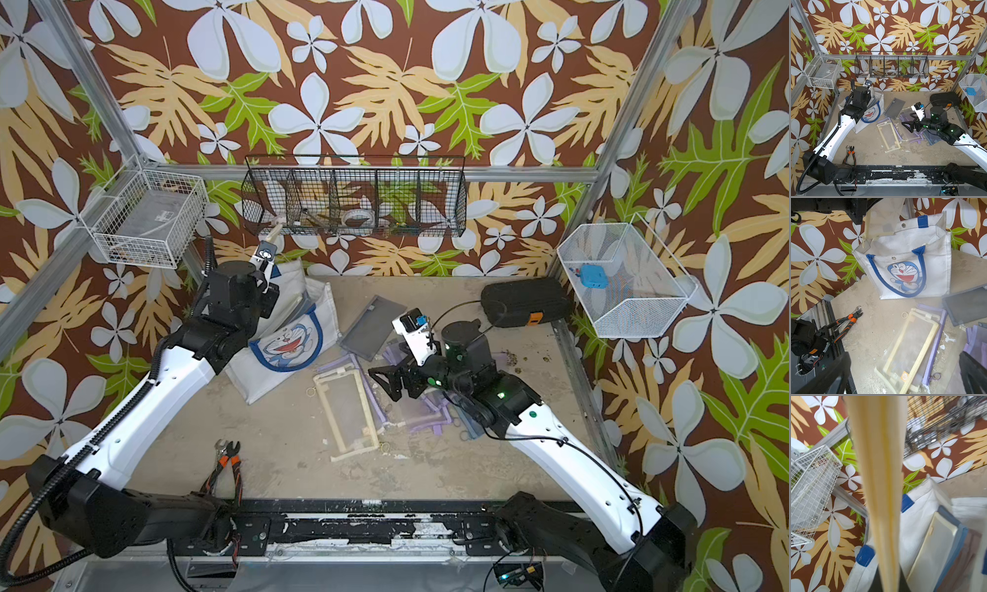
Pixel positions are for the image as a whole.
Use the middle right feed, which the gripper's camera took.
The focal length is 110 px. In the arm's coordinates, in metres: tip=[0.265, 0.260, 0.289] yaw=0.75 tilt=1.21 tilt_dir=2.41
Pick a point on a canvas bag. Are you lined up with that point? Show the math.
Canvas bag: at (934, 254)
Where the gripper would land if lowered vertically: (929, 387)
Offset right in the image ≈ 0.069 m
Offset up in the image ≈ 0.266 m
Image right, in the arm's axes = (cos(yaw), sin(yaw)) = (cos(0.75), sin(0.75)) = (0.732, 0.682)
Image up, in the arm's axes = (-sin(yaw), cos(yaw)) = (-0.682, 0.732)
Move = offset right * image right + offset up * image up = 0.069 * (0.732, 0.682) + 0.266 * (-0.682, 0.732) = (-0.131, 0.242) m
New position = tip + move = (0.265, 0.260) + (-0.131, 0.242) = (0.134, 0.502) m
Length of the move = sqrt((-0.131)^2 + 0.242^2) = 0.275 m
Lined up (within 0.02 m)? 0.275 >= 0.02, so no
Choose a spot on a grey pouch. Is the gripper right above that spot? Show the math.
Grey pouch: at (982, 301)
Where the gripper would land if lowered vertically: (929, 387)
Offset right in the image ≈ 0.218 m
Offset up in the image ≈ 0.222 m
Image right, in the arm's axes = (cos(yaw), sin(yaw)) = (cos(0.75), sin(0.75)) = (0.732, 0.682)
Image up, in the arm's axes = (-sin(yaw), cos(yaw)) = (-0.682, 0.732)
Move = offset right * image right + offset up * image up = 0.218 * (0.732, 0.682) + 0.222 * (-0.682, 0.732) = (0.008, 0.311) m
New position = tip + move = (0.265, 0.260) + (0.008, 0.311) = (0.273, 0.571) m
Length of the move = sqrt(0.008^2 + 0.311^2) = 0.311 m
Lined up (within 0.02 m)? 0.311 >= 0.02, so no
